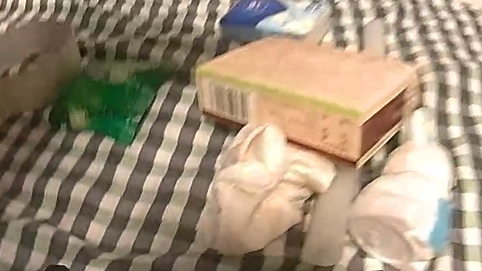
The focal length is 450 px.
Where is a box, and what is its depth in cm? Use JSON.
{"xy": [336, 102], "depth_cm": 19.7}
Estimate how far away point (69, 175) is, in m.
0.254
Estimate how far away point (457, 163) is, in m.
0.235
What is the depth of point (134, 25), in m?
0.363
